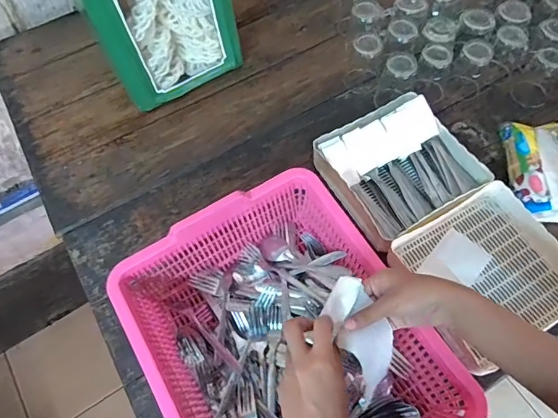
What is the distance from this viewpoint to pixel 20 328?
1.415 m

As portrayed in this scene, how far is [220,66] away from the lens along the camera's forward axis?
829 millimetres

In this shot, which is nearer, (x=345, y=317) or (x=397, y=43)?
(x=345, y=317)

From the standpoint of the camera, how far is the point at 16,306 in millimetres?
1428

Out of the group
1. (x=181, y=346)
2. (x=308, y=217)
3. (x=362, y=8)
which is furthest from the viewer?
(x=362, y=8)

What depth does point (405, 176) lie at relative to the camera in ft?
2.346

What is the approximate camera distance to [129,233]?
711 mm

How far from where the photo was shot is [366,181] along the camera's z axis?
705mm

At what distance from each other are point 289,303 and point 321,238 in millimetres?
109

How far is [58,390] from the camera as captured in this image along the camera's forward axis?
4.106 ft

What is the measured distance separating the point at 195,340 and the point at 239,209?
18.9 cm

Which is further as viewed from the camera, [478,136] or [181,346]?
[478,136]

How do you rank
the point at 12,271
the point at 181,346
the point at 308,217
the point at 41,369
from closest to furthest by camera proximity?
the point at 181,346 → the point at 308,217 → the point at 41,369 → the point at 12,271

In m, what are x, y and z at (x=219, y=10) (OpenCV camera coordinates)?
(-0.101, -0.337, 0.740)

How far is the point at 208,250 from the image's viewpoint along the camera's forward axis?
63.0cm

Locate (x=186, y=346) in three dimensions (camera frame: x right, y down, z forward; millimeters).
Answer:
(-125, 186, 584)

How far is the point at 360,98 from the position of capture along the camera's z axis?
32.18 inches

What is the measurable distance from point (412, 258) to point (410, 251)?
0.039 ft

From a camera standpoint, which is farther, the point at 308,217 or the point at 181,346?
the point at 308,217

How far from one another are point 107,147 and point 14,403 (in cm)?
93.0

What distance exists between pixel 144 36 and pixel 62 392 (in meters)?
1.047

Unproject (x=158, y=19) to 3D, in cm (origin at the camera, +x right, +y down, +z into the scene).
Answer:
(-20.1, -31.9, 73.7)

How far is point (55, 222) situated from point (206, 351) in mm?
349
